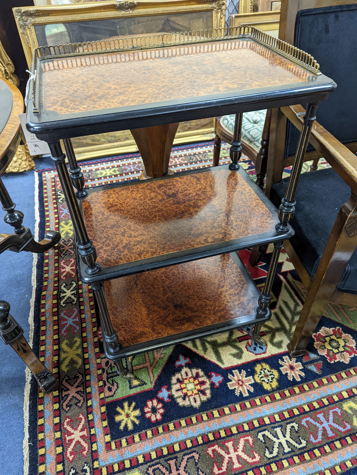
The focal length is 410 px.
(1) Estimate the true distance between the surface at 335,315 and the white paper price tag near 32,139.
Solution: 58.8 centimetres
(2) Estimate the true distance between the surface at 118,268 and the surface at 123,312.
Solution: 16.2 centimetres
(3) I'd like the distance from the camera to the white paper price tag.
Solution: 66.4 centimetres
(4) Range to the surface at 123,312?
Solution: 63.8 centimetres
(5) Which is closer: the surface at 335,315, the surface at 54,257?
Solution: The surface at 335,315
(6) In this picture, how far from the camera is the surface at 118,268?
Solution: 49.7 centimetres
